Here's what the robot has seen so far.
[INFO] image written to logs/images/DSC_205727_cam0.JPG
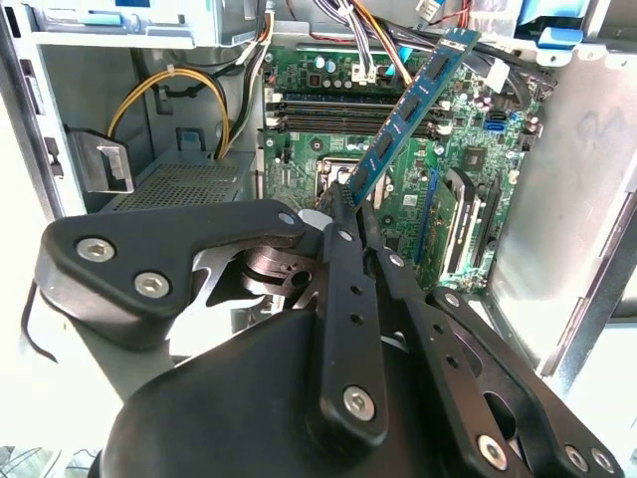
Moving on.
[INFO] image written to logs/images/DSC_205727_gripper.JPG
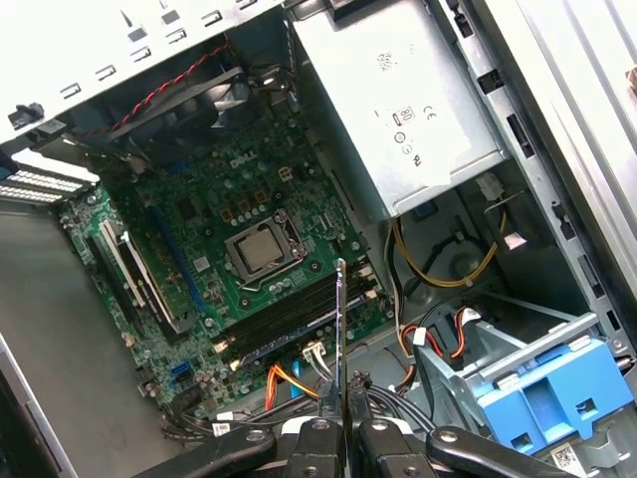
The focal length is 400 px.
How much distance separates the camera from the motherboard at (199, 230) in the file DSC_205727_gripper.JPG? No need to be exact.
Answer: 374 mm.
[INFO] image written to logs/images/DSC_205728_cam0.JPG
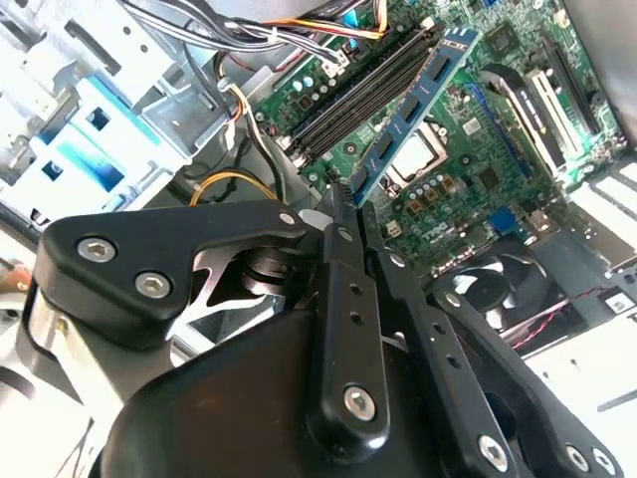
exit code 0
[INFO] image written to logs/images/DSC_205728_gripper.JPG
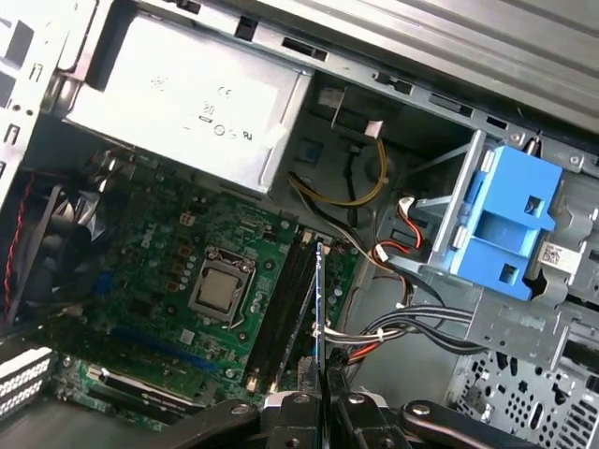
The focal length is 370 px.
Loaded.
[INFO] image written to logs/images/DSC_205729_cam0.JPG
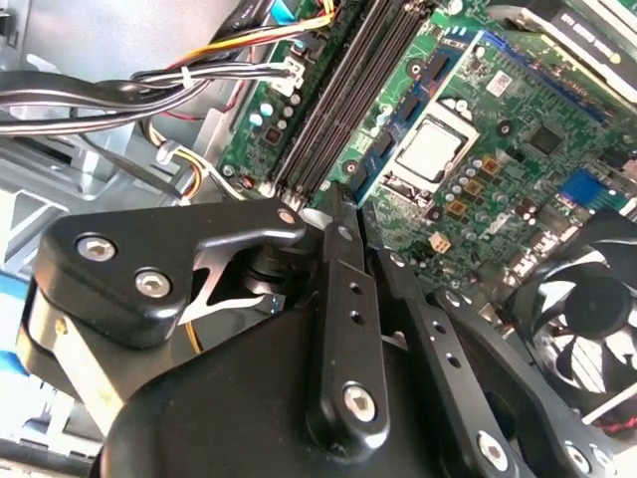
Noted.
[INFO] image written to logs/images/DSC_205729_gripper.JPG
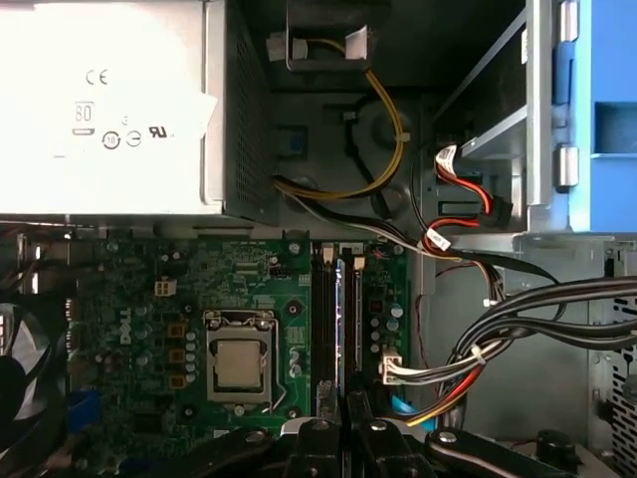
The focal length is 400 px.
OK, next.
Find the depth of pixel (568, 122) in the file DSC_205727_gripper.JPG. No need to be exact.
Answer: Looks like 221 mm.
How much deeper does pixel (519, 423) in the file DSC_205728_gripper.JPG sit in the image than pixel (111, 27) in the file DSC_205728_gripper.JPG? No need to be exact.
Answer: Approximately 73 mm.
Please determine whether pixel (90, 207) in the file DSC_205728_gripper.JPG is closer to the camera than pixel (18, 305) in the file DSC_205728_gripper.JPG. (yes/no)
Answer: no
